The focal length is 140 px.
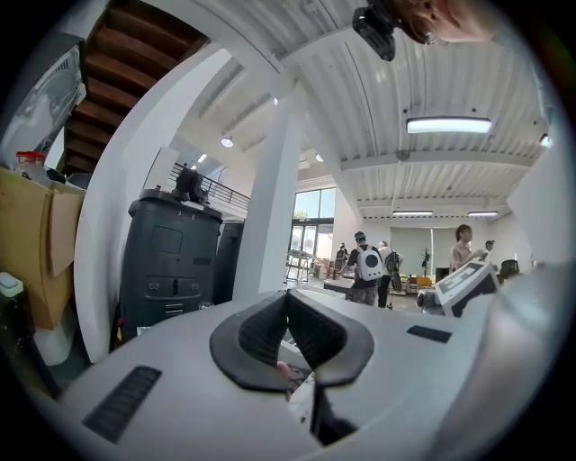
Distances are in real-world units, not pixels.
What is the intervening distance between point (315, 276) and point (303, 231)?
83.70 inches

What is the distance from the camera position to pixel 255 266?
720 millimetres

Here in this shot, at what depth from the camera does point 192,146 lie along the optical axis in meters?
4.102

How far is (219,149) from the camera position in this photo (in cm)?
483.6

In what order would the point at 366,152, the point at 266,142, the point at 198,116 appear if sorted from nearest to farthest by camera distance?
the point at 266,142 → the point at 366,152 → the point at 198,116

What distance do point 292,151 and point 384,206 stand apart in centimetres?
349.3

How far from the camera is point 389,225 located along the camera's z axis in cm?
419.8

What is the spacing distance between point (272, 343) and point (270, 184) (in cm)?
80.5

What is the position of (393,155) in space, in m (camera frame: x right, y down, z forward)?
(1.728, -1.130, 1.683)

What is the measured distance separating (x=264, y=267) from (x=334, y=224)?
17.111 ft

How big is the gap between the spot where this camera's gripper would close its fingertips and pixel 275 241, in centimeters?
66.1

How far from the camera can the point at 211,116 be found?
154.16 inches

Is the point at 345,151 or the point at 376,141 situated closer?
the point at 376,141

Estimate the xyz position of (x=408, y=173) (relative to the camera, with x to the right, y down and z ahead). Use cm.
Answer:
(240.5, -103.3, 202.6)

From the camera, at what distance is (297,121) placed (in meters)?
0.975

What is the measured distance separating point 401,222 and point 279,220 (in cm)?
521.3

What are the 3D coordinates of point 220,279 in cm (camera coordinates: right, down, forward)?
(-58.4, 48.0, 109.4)

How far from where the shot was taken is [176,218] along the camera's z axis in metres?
0.599

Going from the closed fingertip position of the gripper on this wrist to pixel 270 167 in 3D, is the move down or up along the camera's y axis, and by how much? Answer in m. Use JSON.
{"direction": "up", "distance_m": 0.440}

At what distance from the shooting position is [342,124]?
59.54 inches

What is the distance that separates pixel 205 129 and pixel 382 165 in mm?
5827

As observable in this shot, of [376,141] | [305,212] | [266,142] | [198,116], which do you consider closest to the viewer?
[266,142]

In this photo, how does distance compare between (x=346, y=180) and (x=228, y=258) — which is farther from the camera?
(x=346, y=180)

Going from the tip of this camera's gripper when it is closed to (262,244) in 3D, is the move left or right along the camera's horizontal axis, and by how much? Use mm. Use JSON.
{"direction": "left", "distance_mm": 135}

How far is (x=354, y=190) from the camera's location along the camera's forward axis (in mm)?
3153

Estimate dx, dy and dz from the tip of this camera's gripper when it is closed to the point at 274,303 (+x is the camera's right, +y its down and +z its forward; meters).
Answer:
(-0.016, 0.002, -0.023)

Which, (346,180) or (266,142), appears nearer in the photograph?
(266,142)
